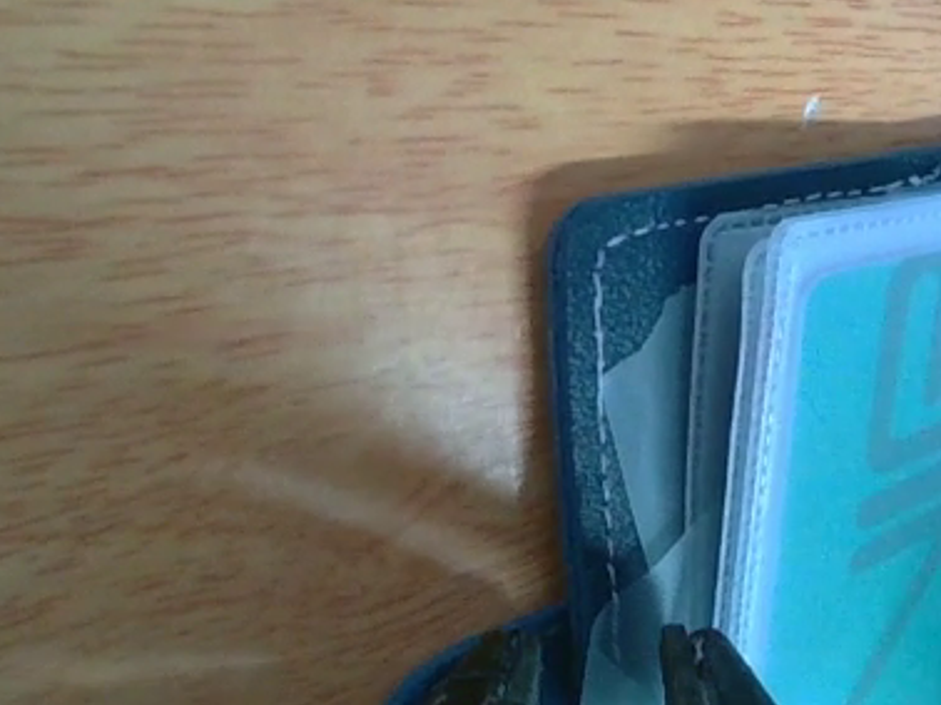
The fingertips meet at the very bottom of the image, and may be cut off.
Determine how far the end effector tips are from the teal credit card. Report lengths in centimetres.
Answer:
4.6
